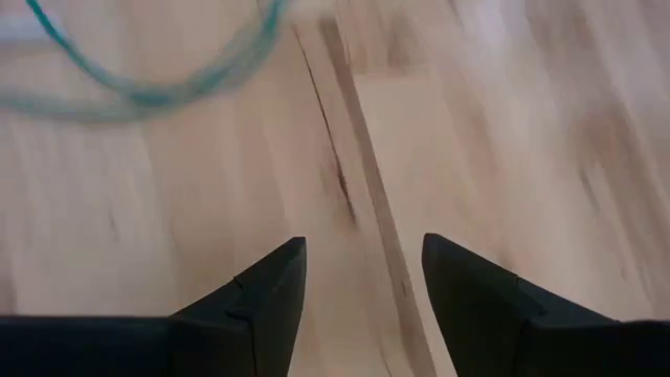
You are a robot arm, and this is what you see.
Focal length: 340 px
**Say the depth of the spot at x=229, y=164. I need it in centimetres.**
roughly 13.3 cm

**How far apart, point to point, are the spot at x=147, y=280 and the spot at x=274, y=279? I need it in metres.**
roughly 0.069 m

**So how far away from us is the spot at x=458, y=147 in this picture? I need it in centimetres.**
roughly 16.7 cm

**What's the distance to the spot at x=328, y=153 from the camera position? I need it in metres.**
roughly 0.146 m

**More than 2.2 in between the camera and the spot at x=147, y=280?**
yes

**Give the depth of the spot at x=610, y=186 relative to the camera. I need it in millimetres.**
roughly 195 mm

